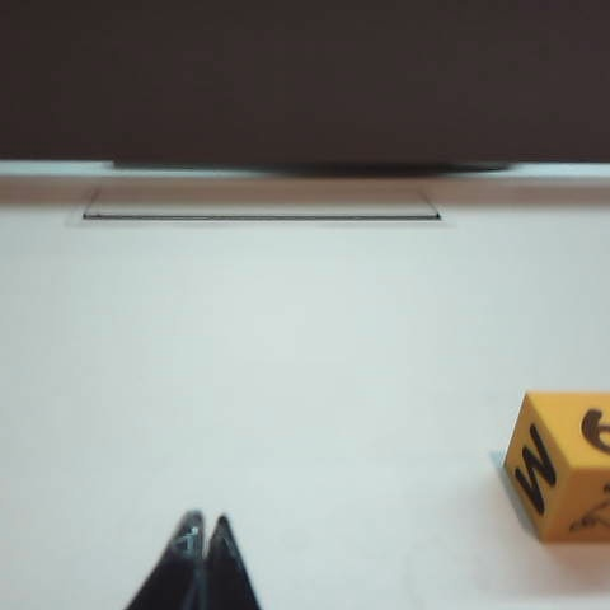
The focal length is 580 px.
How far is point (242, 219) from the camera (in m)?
0.611
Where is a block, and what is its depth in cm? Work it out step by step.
Position in the image: (582, 458)
Opposite edges: (581, 541), (584, 393)
Span in pixels = √((584 − 581)² + (541 − 393)²) = 148 px
Physical span ≈ 6.8 cm
Depth = focal length × physical span / span in pixels = 580 × 6.8 / 148 = 26.6 cm
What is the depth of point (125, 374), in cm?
37.7
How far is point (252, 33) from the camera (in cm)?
61.9
